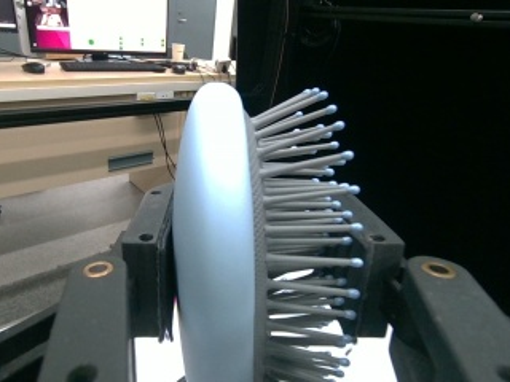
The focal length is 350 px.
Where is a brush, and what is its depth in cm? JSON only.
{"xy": [247, 323], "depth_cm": 7.4}
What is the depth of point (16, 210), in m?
1.775
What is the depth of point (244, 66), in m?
1.336
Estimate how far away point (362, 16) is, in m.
1.112
